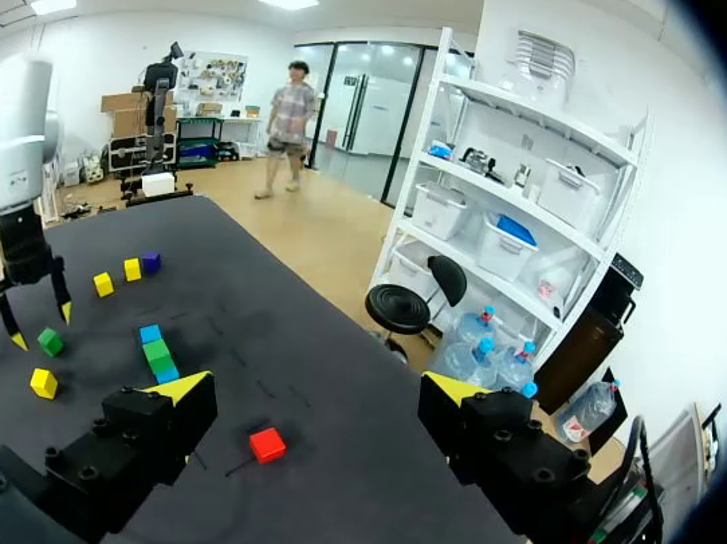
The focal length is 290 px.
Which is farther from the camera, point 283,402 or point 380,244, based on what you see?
point 380,244

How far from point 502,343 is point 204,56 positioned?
4726 millimetres

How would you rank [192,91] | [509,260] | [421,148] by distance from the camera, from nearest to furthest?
[509,260] < [421,148] < [192,91]

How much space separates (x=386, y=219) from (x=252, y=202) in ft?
4.857

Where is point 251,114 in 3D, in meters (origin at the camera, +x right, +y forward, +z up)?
(-1.645, 3.634, 2.458)

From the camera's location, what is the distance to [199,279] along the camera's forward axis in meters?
0.483

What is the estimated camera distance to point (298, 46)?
11.212 feet

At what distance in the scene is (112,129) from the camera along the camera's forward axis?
2386 mm

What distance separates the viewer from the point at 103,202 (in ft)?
6.788

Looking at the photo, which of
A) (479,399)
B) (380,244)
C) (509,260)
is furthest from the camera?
(380,244)

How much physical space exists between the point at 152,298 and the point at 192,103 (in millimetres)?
4145

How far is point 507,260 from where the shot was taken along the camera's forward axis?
1.247m

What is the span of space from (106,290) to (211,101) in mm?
4172

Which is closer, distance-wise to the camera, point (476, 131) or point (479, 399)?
point (479, 399)

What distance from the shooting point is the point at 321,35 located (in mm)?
3111

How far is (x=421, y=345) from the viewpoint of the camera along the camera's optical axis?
5.324ft

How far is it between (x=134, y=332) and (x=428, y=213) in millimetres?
1405

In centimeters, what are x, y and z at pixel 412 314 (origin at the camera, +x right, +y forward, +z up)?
(21.9, 124.0, -18.6)

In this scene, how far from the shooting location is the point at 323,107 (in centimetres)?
357.8

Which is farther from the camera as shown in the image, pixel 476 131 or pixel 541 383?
pixel 476 131

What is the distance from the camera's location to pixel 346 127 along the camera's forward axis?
3467 millimetres

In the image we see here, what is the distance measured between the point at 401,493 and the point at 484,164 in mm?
1434

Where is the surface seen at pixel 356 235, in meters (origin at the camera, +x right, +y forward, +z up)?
(-0.066, 2.612, 0.341)
